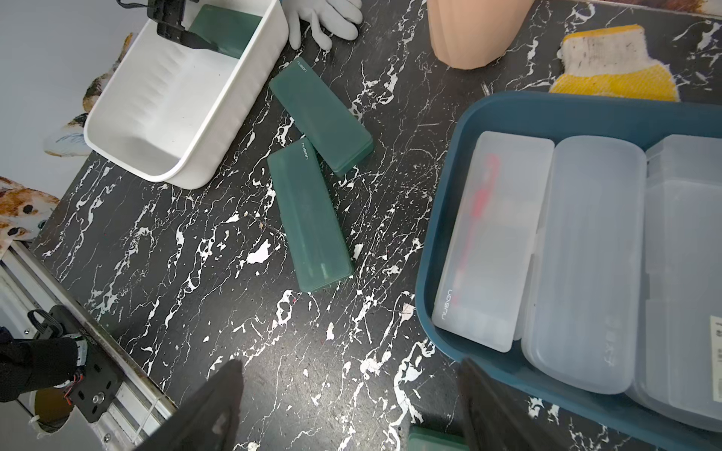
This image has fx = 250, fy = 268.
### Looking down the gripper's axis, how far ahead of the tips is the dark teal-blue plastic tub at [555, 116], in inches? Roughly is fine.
8 inches

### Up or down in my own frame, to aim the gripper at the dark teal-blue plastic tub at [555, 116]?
up

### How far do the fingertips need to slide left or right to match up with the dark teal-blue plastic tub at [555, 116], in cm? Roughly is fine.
20 centimeters to the right

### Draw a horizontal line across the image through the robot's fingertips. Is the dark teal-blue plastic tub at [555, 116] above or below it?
above

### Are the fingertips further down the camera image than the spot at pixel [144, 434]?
no

